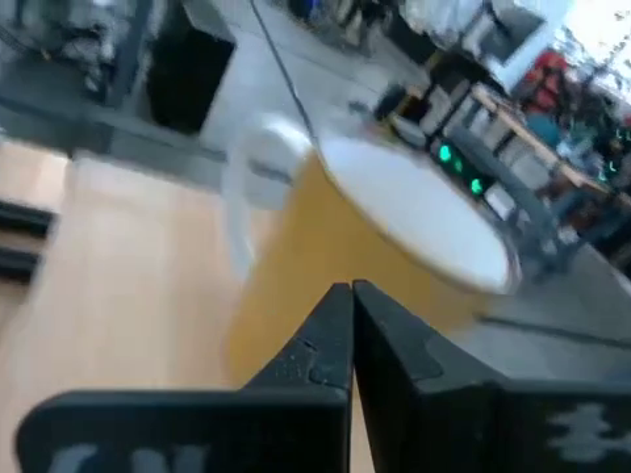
Prompt: What's nearer the camera in this picture, point (622,204) or point (285,365)? Reply in plain English.
Response: That's point (285,365).

Prompt: camera to point (512,72) distance pls
Answer in metres. Reply in plain English.
Response: Maybe 3.48 meters.

Prompt: Point (489,317) and point (327,126): which one is nearer to the camera? Reply in plain English.
Response: Point (489,317) is closest.

Prompt: Could you work out the distance between point (327,126) and point (512,72), in metres? Reply in plain English.
Response: They're about 1.56 meters apart.

Prompt: Estimate, in the real 3D scene, the distance from point (622,204) to point (489,317). Answer in metres. Reply in plain English.
Response: Best guess: 1.33 meters.

Prompt: How far away from the viewer does point (420,91) sit, in metres? Reply in plain English.
Response: I'd say 4.10 meters.

Prompt: Could you work out the distance between point (420,91) and point (274,58), in metres? Reply in plain English.
Response: Roughly 1.45 meters.

Prompt: depth of point (274,58)
Answer in metres. Reply in plain English.
Response: About 4.14 meters from the camera.

